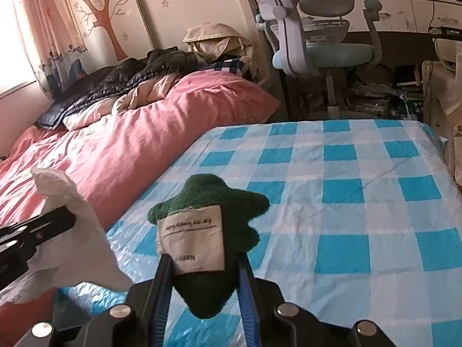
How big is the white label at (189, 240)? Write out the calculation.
Real span ≈ 2.9 cm
Opposite edges: (187, 209), (192, 271)
Span in pixels = √((192 − 187)² + (271 − 209)²) = 62 px
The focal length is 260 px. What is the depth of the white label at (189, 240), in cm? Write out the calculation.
Distance from the camera = focal length × real span ÷ span in pixels = 260 × 2.9 ÷ 62 = 12.2 cm
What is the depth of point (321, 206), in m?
0.301
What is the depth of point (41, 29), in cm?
118.1
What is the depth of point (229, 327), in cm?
20.6
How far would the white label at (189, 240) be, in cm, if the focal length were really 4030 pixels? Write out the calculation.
Distance from the camera = focal length × real span ÷ span in pixels = 4030 × 2.9 ÷ 62 = 188.5 cm
